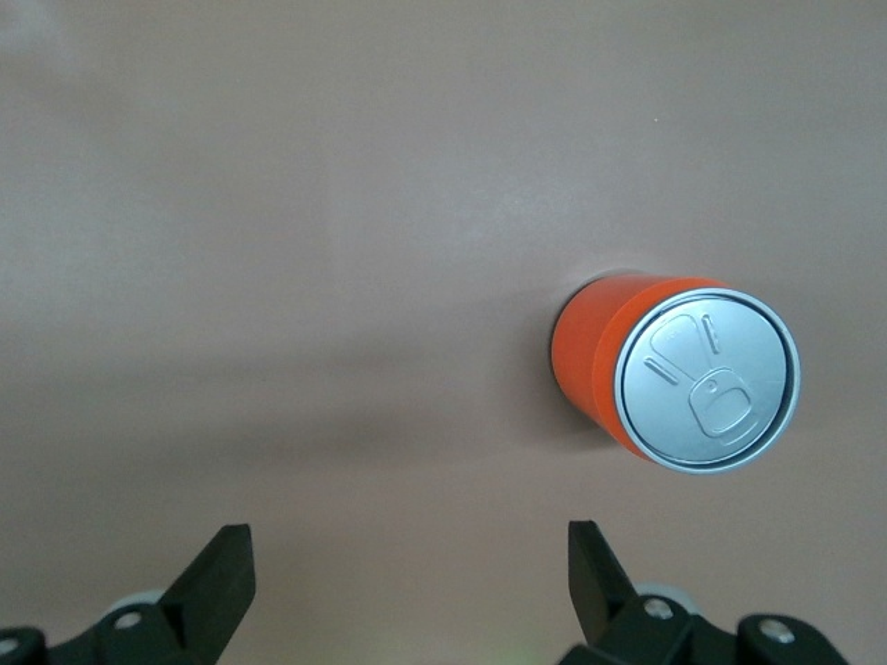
Tell me the gap between the fingertips and the orange can at pixel [674, 374]. -> 14.1 in
